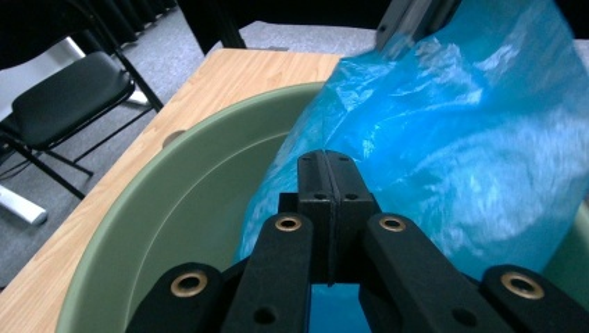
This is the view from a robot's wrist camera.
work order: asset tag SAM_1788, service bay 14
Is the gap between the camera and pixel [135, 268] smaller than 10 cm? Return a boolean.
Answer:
false
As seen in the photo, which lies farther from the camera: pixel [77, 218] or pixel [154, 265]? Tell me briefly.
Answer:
For pixel [77, 218] versus pixel [154, 265], the deeper object is pixel [77, 218].
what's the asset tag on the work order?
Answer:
SAM_1788
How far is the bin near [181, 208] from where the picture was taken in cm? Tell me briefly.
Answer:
Measured from the camera, the bin near [181, 208] is 19.2 cm away.
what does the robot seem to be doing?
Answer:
handling a plastic bag at a tub
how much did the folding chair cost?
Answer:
can't tell from the photo
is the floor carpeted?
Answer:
yes, looks like grey carpet
